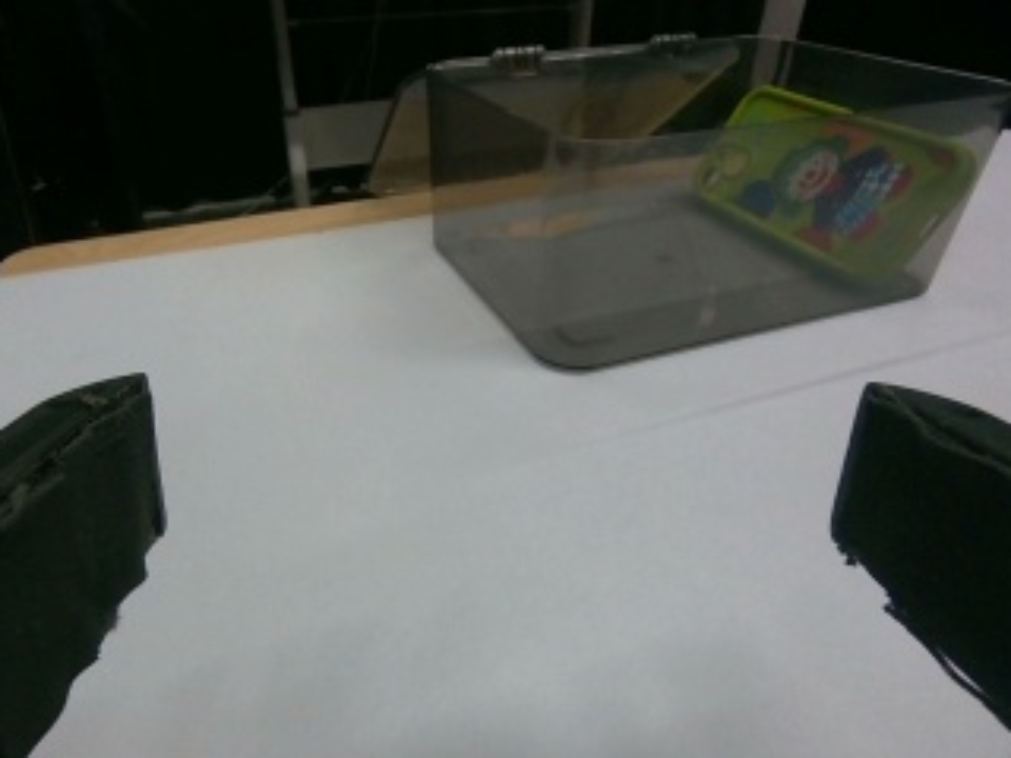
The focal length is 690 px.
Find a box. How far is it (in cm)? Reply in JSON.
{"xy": [699, 191], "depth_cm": 26.3}
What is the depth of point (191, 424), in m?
0.272
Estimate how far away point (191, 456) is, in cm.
25.7
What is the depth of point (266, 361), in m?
0.309
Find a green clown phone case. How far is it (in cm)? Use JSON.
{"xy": [845, 181], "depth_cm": 28.5}
